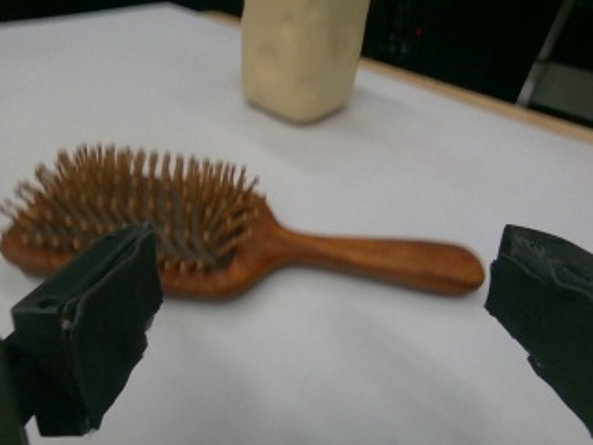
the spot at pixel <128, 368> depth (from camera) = 77 millimeters
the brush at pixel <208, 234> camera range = 183 millimeters
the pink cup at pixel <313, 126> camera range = Pink cup not visible
